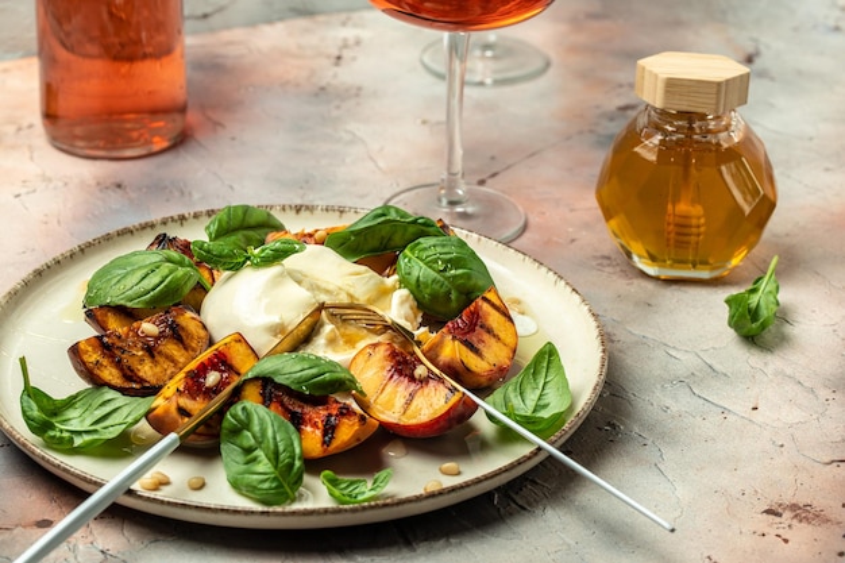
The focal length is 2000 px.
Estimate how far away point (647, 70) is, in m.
0.958
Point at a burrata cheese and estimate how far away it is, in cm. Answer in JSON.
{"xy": [297, 296], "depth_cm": 86.8}
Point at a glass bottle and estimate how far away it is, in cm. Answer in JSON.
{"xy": [687, 172], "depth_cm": 97.4}
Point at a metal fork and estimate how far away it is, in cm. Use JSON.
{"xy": [404, 332], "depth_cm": 86.0}
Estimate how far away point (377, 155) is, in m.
1.168
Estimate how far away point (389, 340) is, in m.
0.865
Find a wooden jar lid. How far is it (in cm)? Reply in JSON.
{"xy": [691, 83], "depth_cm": 94.4}
